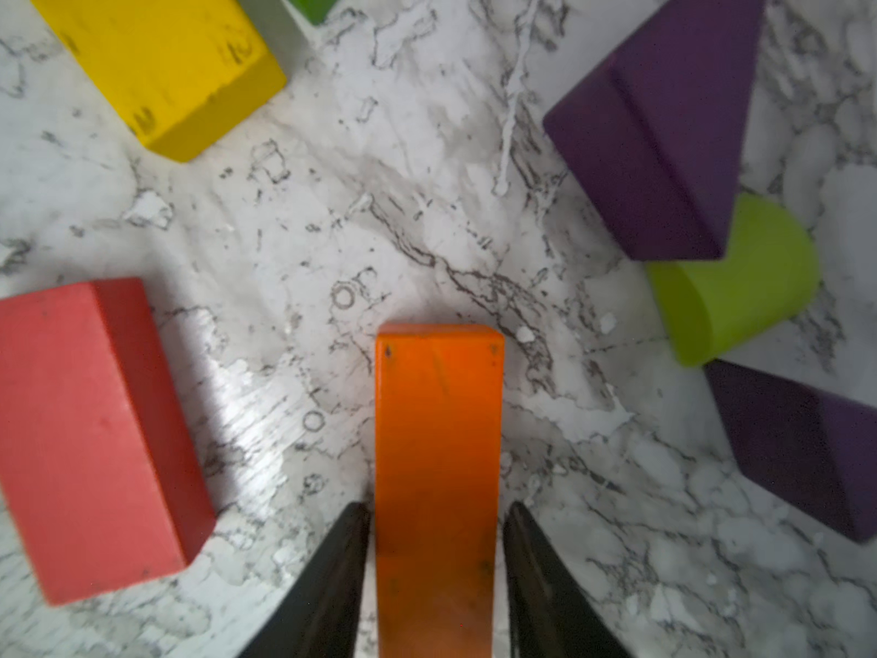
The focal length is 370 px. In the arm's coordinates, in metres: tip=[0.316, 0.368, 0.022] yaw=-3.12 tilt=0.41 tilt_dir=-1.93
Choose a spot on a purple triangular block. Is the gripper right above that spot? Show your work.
Purple triangular block: pixel (847, 460)
Going straight down, the gripper lands at: (440, 530)
Gap right in the picture ≈ 0.087 m
Gap up in the picture ≈ 0.023 m
Picture right, in the arm's axes = (cos(yaw), sin(yaw)) = (cos(-3.12), sin(-3.12)) = (-1.000, -0.022)
Picture up, in the arm's axes = (-sin(yaw), cos(yaw)) = (0.022, -1.000)
Move = gap right × picture right + gap up × picture up = 0.087 × (-1.000, -0.022) + 0.023 × (0.022, -1.000) = (-0.086, -0.025) m
Goal = tip + move = (0.316, 0.368) + (-0.086, -0.025) = (0.230, 0.343) m
Length of the move = √((-0.086)² + (-0.025)²) = 0.090 m
Lined up (within 0.02 m)? 0.090 ≥ 0.02, so no
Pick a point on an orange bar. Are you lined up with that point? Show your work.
Orange bar: pixel (437, 448)
Going straight down, the gripper lands at: (440, 530)
Gap right in the picture ≈ -0.002 m
Gap up in the picture ≈ 0.025 m
Picture right, in the arm's axes = (cos(yaw), sin(yaw)) = (cos(-3.12), sin(-3.12)) = (-1.000, -0.022)
Picture up, in the arm's axes = (-sin(yaw), cos(yaw)) = (0.022, -1.000)
Move = gap right × picture right + gap up × picture up = -0.002 × (-1.000, -0.022) + 0.025 × (0.022, -1.000) = (0.003, -0.025) m
Goal = tip + move = (0.316, 0.368) + (0.003, -0.025) = (0.319, 0.343) m
Length of the move = √(0.003² + (-0.025)²) = 0.025 m
Lined up (within 0.02 m)? 0.025 ≥ 0.02, so no
